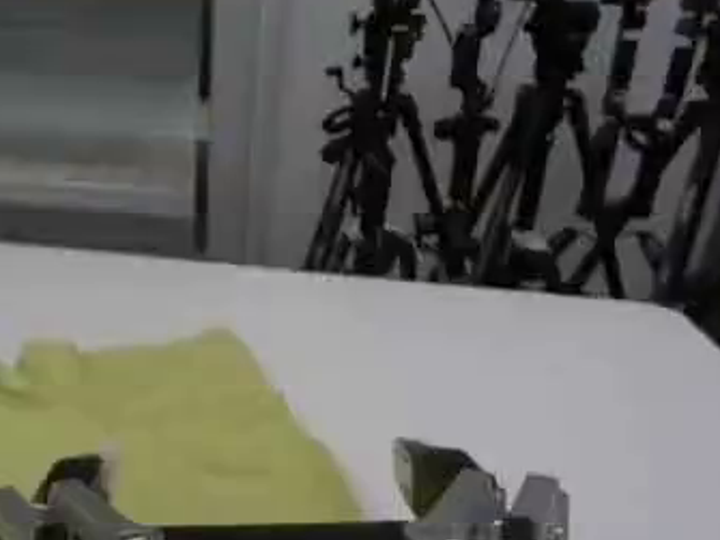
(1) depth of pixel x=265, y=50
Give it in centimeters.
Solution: 152
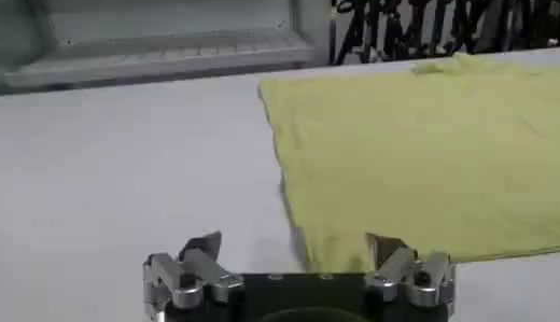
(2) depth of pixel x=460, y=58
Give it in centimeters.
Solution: 67
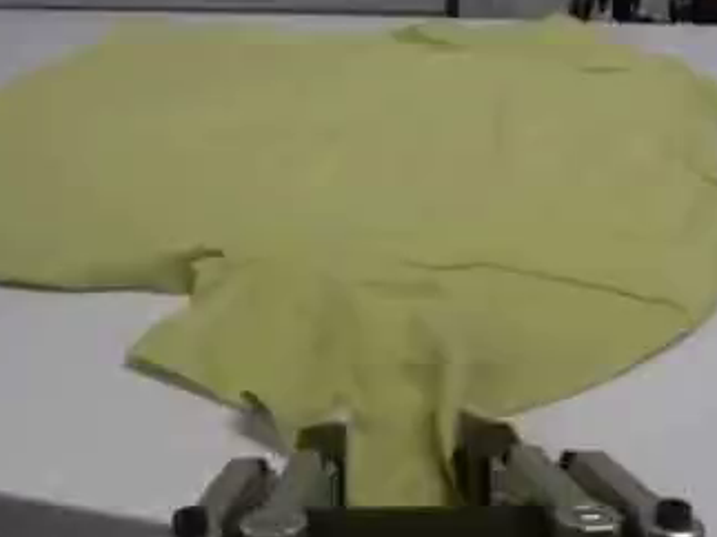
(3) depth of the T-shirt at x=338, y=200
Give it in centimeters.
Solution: 34
